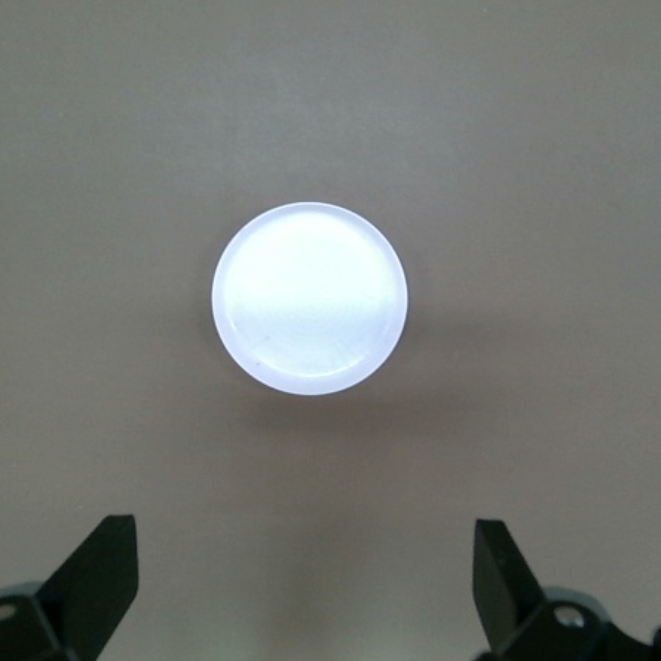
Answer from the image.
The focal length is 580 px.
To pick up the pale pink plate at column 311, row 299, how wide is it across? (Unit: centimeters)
Approximately 19 centimeters.
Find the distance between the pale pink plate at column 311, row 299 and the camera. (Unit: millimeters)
Approximately 565 millimeters.
